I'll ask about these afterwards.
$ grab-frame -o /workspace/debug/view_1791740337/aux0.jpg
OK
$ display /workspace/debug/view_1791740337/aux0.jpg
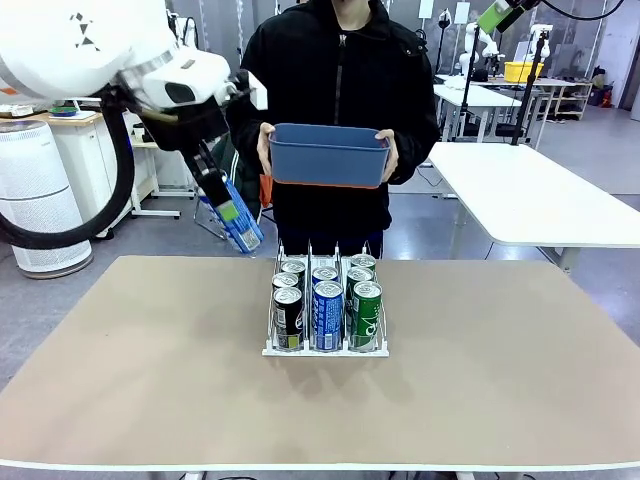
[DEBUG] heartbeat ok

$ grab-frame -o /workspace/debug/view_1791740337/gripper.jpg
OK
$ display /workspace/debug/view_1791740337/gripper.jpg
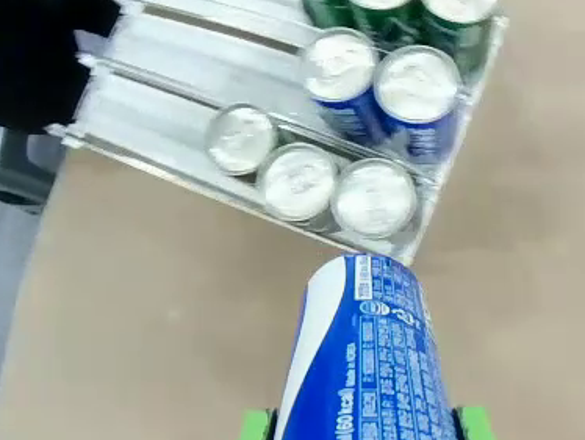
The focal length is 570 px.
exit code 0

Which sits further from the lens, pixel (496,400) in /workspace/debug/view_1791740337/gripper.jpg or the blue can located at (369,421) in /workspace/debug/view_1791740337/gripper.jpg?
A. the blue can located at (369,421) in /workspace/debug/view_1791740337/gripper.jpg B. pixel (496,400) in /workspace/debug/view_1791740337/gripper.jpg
B
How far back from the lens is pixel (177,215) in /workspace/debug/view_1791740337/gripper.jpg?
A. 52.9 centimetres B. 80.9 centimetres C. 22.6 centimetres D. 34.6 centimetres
A
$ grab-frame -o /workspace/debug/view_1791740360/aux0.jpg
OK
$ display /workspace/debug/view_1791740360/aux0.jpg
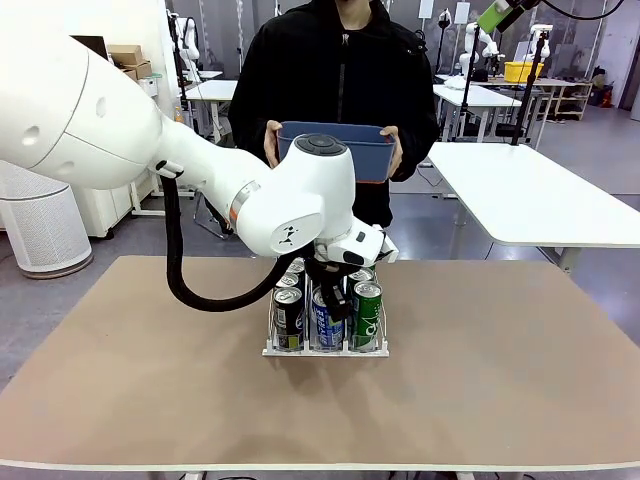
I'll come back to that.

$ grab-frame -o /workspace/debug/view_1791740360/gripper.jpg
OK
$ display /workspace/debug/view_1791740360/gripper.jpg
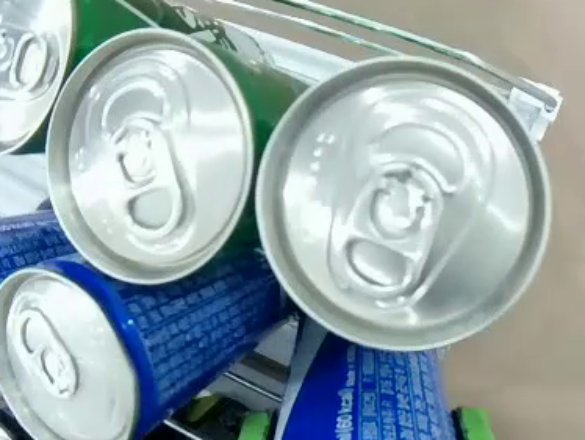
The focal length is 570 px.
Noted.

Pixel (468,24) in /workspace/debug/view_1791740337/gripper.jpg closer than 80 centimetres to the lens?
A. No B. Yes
B
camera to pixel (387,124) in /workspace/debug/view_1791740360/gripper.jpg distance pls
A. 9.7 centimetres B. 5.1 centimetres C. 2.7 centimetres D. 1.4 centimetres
A
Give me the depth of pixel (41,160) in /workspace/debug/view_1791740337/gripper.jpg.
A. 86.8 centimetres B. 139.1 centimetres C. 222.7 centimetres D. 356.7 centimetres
B
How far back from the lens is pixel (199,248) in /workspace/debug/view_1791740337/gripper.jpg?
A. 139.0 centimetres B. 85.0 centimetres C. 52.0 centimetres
C
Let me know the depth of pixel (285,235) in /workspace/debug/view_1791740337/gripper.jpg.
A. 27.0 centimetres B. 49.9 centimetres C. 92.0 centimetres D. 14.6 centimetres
B
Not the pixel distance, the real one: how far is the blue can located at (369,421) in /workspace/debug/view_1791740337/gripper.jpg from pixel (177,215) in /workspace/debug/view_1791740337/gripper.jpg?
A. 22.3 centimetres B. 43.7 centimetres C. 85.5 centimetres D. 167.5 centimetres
B
